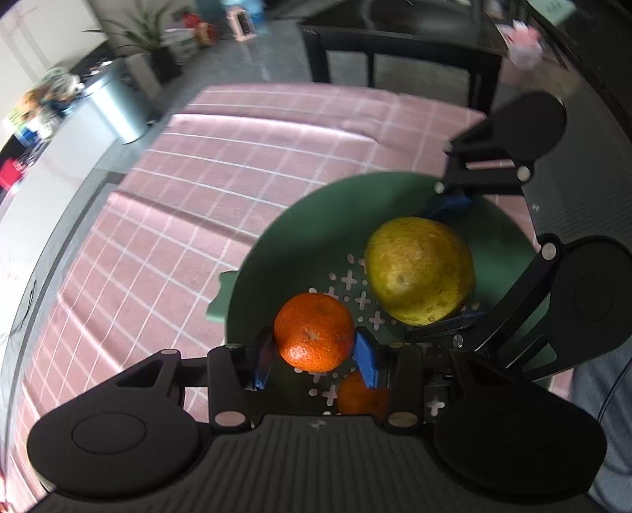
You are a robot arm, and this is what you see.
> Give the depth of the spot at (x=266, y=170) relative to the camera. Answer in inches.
12.1
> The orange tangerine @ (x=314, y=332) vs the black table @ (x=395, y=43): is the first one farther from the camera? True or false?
False
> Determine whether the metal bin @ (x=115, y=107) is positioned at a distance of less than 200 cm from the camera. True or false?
True
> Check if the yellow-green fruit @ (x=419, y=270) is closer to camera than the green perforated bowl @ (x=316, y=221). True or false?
True
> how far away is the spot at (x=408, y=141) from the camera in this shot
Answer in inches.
11.5
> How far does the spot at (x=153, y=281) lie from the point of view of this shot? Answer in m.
0.272
